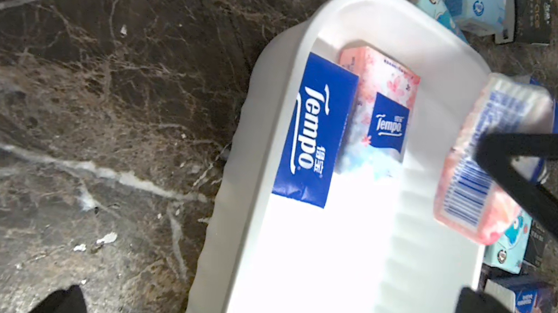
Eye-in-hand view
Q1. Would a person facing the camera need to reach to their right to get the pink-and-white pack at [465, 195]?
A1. no

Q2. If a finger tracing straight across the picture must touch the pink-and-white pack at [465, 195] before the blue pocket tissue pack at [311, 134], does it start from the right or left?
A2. right

